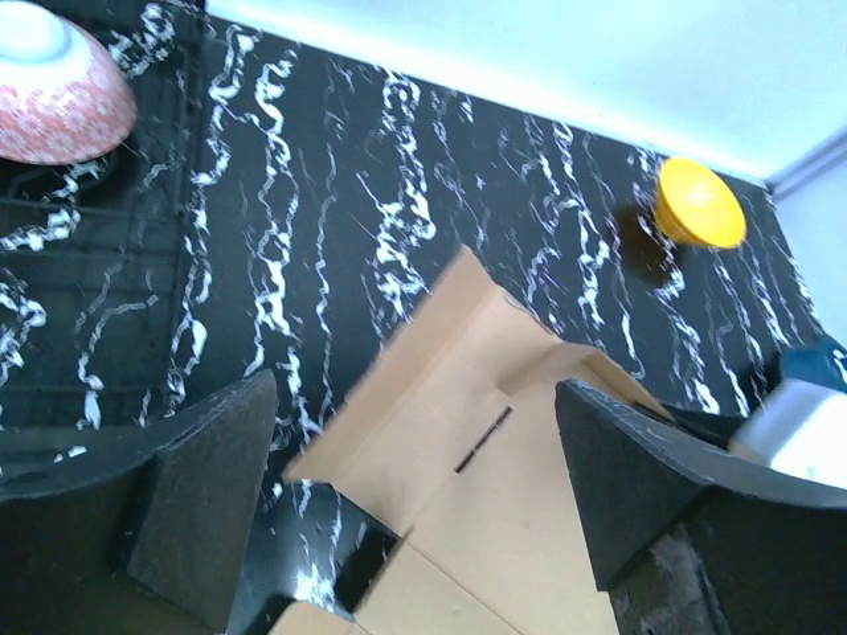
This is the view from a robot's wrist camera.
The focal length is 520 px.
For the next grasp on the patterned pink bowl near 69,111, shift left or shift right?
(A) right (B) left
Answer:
B
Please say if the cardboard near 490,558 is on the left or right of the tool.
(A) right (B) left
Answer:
A
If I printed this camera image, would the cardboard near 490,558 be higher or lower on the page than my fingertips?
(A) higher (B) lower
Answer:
B
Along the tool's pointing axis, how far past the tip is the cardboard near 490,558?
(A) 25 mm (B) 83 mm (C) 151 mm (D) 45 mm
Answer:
A
